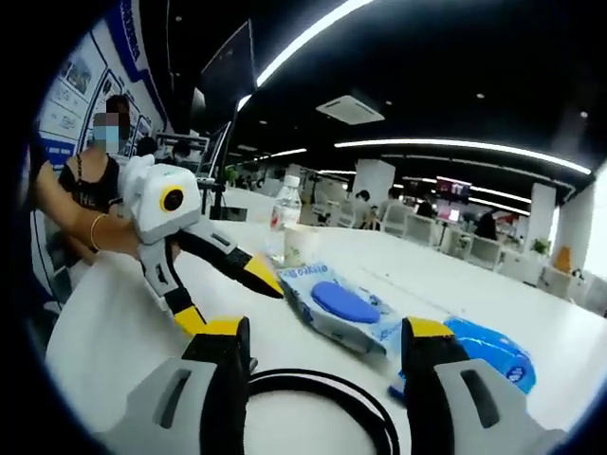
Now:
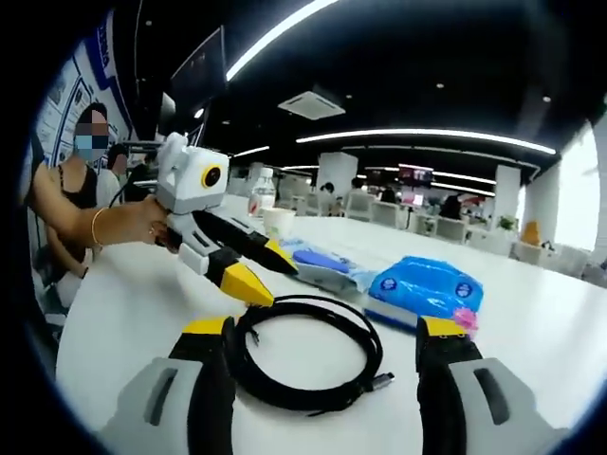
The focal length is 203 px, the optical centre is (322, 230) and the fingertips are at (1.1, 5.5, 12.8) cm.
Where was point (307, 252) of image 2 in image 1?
[332, 286]
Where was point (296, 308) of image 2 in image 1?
[298, 383]
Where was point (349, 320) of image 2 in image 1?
[360, 402]
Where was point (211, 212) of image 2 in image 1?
[189, 231]
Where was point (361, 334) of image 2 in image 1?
[374, 421]
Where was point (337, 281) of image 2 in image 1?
[361, 341]
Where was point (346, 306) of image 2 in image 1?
[359, 390]
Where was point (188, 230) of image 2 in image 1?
[152, 264]
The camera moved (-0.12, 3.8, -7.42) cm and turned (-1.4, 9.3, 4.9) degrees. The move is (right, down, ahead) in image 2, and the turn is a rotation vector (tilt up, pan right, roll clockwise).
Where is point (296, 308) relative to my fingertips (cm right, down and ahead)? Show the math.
In image 1: (298, 383)
Lens distortion: too large to triangulate
Depth ~ 19.6 cm
Right of the camera ~ -2.7 cm
Down from the camera ~ 8.1 cm
From the fingertips = (right, down, depth) - fingertips = (-2.7, 8.1, 19.6) - (1.1, 5.5, 12.8) = (-3.8, 2.6, 6.8) cm
Between the fingers? no
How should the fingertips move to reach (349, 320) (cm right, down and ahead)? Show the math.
In image 1: (360, 402)
Lens distortion: too large to triangulate
Depth ~ 18.8 cm
Right of the camera ~ 2.7 cm
Down from the camera ~ 9.1 cm
From the fingertips = (right, down, depth) - fingertips = (2.7, 9.1, 18.8) - (1.1, 5.5, 12.8) = (1.6, 3.6, 6.0) cm
Between the fingers? no
